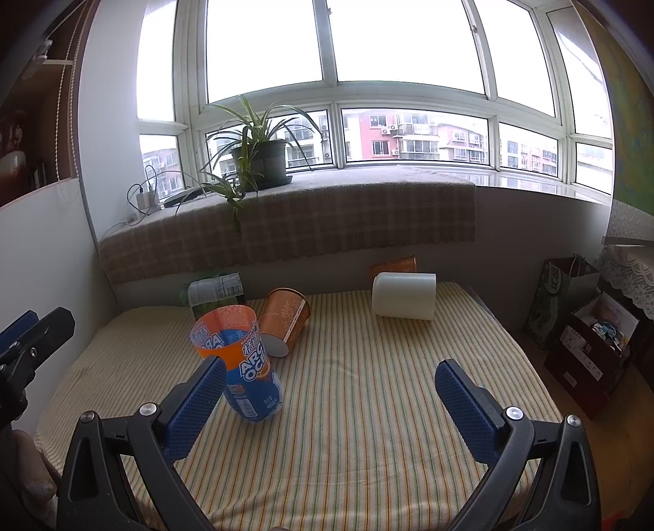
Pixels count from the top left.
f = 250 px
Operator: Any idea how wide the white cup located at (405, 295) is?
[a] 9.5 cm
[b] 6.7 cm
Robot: [a]
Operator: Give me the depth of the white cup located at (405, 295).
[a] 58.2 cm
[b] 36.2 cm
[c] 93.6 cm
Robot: [b]
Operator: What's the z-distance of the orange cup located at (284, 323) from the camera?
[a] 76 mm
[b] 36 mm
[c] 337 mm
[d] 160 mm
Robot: [c]
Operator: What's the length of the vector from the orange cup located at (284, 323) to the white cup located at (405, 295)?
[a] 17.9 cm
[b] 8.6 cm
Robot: [a]
